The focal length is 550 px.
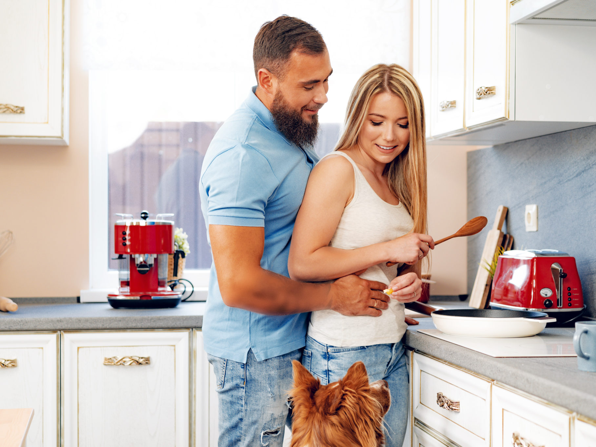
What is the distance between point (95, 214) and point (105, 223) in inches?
2.5

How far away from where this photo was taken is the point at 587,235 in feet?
6.11

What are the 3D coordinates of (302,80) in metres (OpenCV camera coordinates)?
(0.01, -0.35, 1.33)

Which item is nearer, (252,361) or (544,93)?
(252,361)

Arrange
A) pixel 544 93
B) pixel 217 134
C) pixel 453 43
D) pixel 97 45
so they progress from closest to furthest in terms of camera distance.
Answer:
pixel 217 134 < pixel 544 93 < pixel 453 43 < pixel 97 45

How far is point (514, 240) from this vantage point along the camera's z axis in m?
2.30

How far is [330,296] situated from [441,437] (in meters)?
0.50

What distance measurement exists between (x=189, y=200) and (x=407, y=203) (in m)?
1.45

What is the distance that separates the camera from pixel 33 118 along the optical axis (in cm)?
218

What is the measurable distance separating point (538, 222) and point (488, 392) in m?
1.08

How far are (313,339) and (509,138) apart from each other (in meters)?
1.28

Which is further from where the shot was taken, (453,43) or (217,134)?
(453,43)

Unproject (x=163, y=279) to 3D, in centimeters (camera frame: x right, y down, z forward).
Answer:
(-57, 23, 230)

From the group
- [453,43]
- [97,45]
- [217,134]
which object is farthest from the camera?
[97,45]

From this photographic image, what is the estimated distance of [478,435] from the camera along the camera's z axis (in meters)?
1.29

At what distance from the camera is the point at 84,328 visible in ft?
6.42

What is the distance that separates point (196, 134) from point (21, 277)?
1.04 meters

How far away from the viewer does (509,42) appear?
67.2 inches

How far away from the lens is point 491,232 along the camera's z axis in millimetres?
2380

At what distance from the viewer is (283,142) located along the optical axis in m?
1.36

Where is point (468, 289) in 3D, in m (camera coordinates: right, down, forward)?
(0.84, 0.33, 2.73)

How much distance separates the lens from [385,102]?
1.40m

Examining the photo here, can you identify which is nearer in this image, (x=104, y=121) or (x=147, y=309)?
(x=147, y=309)
